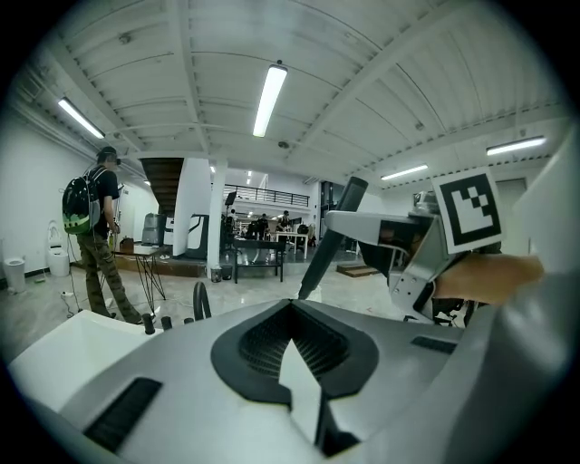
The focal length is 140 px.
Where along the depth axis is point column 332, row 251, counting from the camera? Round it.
Around 0.2m

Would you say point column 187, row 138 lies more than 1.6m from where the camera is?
Yes

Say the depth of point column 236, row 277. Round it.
Around 2.5m

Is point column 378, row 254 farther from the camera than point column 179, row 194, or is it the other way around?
Point column 179, row 194

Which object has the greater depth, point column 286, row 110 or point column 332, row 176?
Point column 332, row 176

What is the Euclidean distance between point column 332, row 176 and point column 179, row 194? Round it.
Around 3.8m

